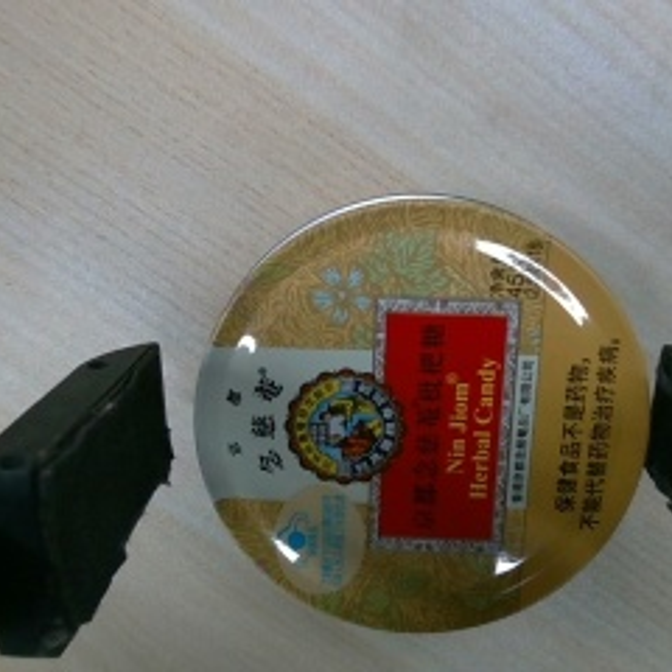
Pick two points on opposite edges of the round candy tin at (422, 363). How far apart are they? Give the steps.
Real size ≈ 6.8 cm
Endpoints: (422, 197), (422, 628)
Size in pixels = 628 − 197 = 431 px
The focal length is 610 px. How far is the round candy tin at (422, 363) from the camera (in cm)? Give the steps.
Depth = focal length × real size / size in pixels = 610 × 6.8 / 431 = 9.6 cm
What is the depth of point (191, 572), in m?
0.124
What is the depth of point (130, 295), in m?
0.114
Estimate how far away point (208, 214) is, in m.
0.110
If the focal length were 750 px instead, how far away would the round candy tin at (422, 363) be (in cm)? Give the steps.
Depth = focal length × real size / size in pixels = 750 × 6.8 / 431 = 11.8 cm
